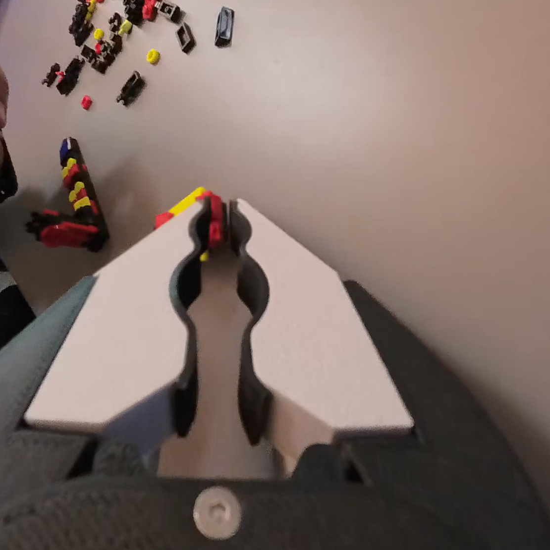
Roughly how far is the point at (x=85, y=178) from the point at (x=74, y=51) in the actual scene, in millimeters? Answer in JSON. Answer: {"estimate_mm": 125}
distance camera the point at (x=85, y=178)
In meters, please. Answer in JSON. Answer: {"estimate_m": 0.242}
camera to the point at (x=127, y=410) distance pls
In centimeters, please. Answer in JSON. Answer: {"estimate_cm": 6.5}
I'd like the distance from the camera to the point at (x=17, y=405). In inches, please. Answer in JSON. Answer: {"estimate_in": 2.5}
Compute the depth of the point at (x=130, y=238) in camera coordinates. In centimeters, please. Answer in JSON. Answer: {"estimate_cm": 21.2}
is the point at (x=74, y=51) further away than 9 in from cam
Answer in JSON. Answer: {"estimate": true}
